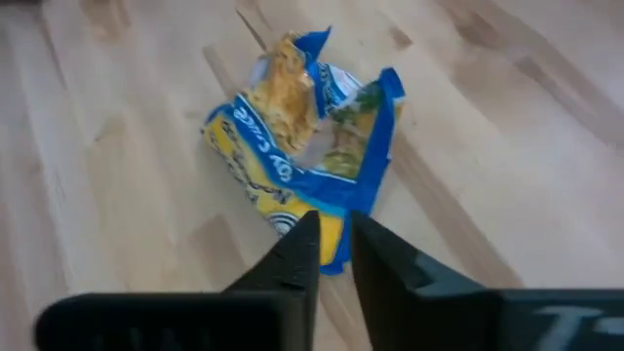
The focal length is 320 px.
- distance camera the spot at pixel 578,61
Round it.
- 7 inches
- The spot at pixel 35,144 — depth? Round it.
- 11 inches
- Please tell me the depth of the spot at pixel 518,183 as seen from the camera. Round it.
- 7 inches
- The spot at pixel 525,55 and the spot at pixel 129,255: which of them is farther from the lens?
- The spot at pixel 129,255
